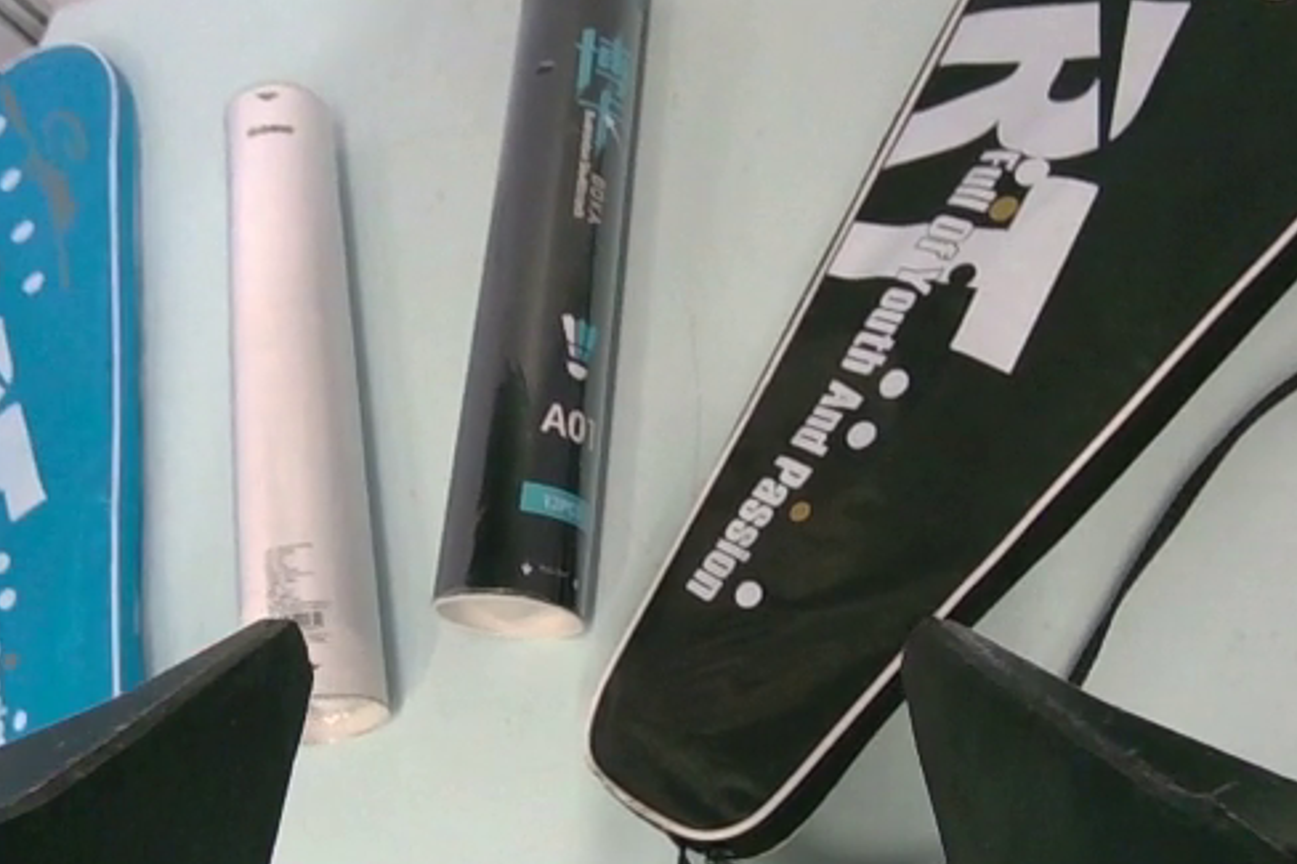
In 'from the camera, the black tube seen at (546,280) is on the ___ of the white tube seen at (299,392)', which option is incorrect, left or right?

Left

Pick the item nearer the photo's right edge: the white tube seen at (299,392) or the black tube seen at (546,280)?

The black tube

